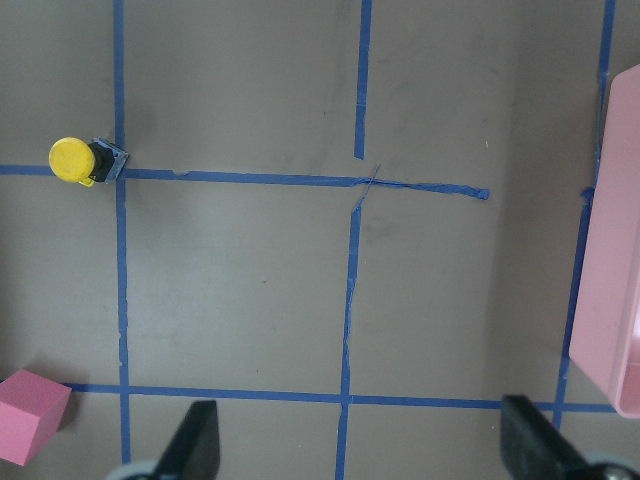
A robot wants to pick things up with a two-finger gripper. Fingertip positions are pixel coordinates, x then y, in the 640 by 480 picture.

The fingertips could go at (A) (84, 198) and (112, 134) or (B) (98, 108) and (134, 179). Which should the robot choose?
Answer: A

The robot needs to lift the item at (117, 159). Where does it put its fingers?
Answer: [[87, 128], [89, 195]]

